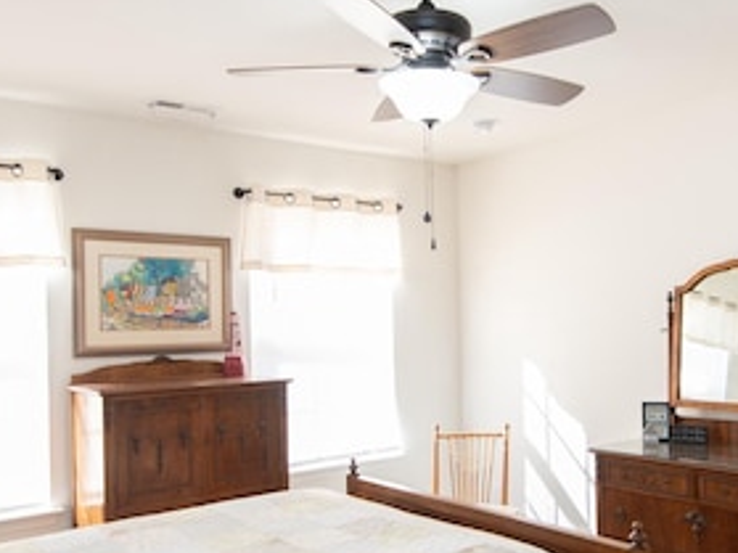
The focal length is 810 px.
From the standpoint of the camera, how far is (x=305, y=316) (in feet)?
15.5

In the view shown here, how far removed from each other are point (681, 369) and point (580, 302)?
0.80m

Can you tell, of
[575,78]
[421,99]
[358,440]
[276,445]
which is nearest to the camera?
[421,99]

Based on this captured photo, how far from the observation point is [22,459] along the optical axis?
389 centimetres

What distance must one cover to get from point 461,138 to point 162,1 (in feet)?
7.14

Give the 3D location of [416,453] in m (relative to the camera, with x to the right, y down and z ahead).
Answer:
(0.32, 1.12, 5.03)

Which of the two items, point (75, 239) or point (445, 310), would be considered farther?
point (445, 310)

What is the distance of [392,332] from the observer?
5026 millimetres

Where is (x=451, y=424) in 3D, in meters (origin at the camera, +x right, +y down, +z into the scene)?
(0.55, 0.97, 5.22)

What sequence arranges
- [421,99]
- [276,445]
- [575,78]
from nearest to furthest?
[421,99]
[575,78]
[276,445]

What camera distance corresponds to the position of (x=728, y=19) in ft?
9.14

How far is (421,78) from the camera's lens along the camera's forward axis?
2.30 m

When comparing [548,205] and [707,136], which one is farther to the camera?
[548,205]

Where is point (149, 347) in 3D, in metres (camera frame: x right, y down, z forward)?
(-1.07, 0.37, 4.21)

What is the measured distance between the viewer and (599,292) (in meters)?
4.28

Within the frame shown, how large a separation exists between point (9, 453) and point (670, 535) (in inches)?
116

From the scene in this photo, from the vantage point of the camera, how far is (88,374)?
13.3ft

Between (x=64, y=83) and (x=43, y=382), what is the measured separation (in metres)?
1.35

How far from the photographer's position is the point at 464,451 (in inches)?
187

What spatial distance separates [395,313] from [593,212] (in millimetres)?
1400

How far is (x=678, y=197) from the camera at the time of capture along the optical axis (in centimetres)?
387

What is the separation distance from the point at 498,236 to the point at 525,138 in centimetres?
67

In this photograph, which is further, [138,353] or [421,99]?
[138,353]
